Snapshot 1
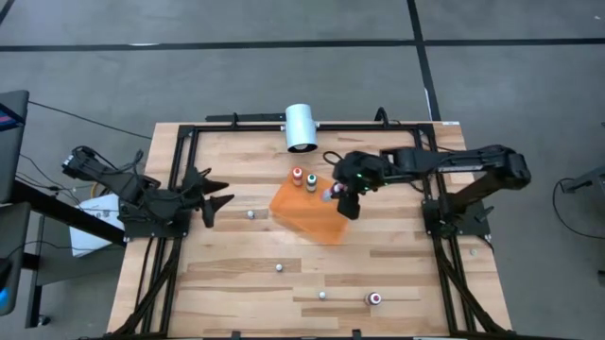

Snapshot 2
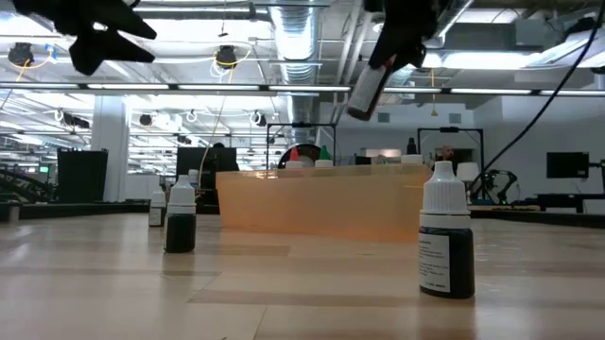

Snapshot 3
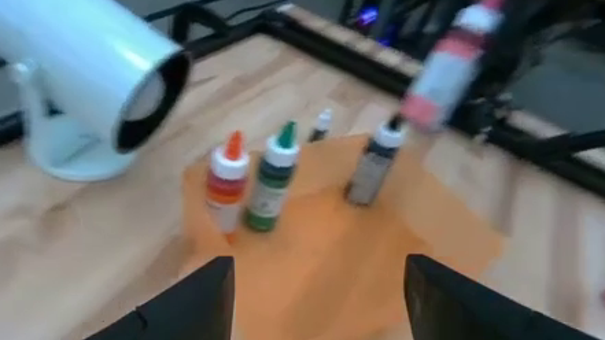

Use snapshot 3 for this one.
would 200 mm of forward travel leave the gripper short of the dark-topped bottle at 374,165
yes

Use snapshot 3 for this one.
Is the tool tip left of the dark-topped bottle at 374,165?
yes

